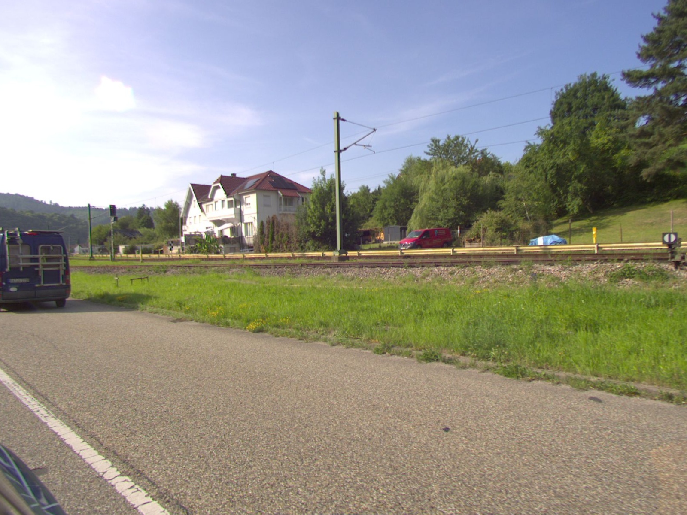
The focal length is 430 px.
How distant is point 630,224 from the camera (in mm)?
34104

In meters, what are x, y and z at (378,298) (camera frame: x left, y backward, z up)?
(-0.87, -10.41, -0.97)

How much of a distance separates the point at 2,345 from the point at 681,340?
1124 centimetres

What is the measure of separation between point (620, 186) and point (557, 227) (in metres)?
8.14

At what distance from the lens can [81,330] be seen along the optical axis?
9.96 metres

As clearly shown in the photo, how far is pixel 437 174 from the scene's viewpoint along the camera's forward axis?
4330 centimetres

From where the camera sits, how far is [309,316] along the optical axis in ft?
30.2

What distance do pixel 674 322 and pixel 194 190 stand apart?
7596 centimetres

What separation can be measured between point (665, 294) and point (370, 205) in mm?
61729

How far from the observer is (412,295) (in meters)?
10.1

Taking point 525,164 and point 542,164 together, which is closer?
point 542,164

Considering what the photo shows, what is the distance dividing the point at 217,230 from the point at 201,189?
1187 centimetres

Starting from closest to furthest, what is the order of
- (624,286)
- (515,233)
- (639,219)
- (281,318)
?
1. (281,318)
2. (624,286)
3. (515,233)
4. (639,219)

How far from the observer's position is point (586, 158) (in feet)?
132

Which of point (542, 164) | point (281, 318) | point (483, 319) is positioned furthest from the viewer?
point (542, 164)

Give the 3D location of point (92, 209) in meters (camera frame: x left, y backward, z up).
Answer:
(34.31, -59.42, 6.42)

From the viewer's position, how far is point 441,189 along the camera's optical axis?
133ft

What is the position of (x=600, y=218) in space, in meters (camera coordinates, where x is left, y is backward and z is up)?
(-23.93, -39.25, 3.53)

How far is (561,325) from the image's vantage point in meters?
6.58

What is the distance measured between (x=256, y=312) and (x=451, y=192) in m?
32.8

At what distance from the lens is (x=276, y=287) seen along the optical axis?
1421 centimetres

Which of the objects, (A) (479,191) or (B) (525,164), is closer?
(A) (479,191)

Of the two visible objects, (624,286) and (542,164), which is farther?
(542,164)
